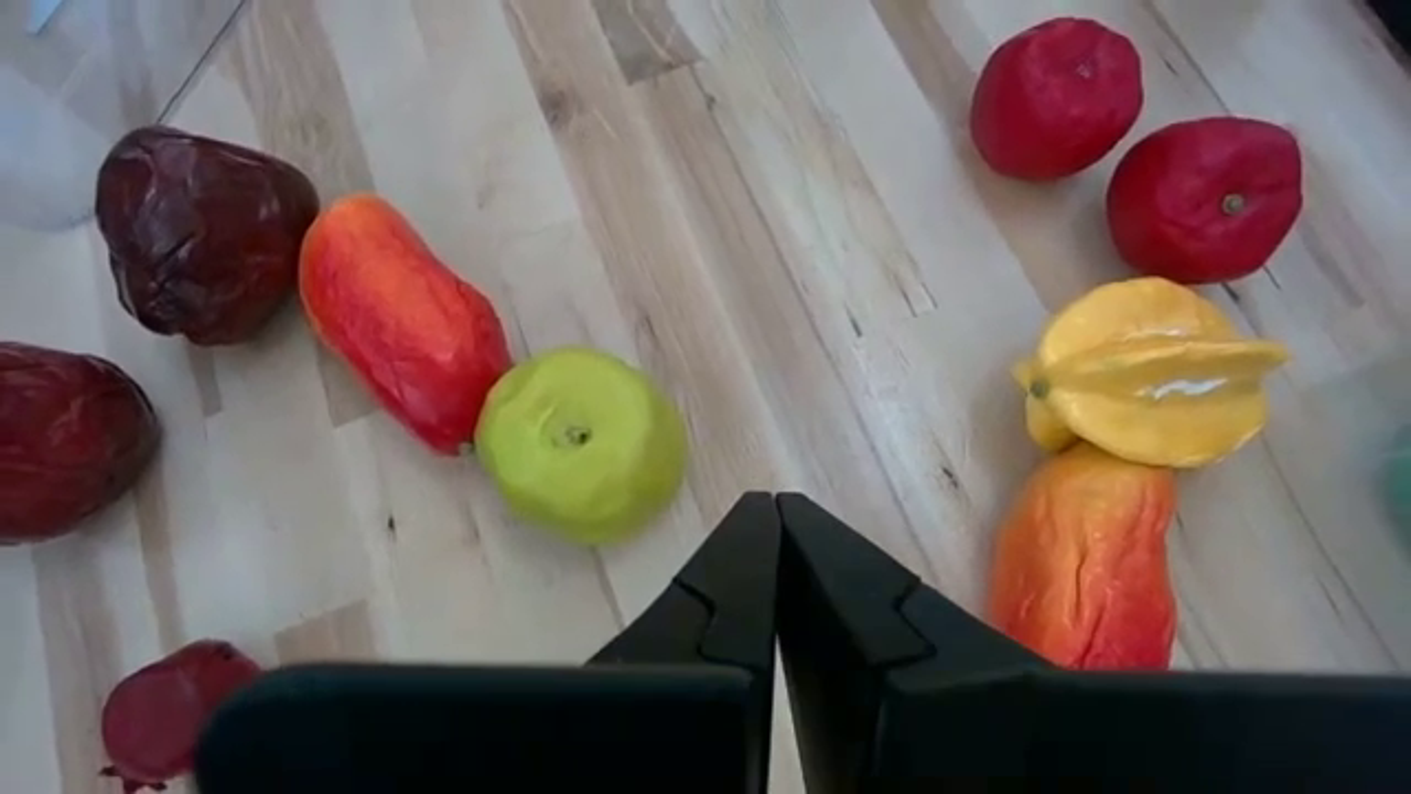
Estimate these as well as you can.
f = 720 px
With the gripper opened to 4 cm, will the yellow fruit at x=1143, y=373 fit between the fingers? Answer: No
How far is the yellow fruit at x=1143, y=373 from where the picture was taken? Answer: 24.8 cm
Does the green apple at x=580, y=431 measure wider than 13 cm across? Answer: No
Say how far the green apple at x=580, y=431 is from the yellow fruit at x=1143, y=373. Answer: 19.5 cm
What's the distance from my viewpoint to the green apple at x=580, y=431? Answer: 24.0 cm
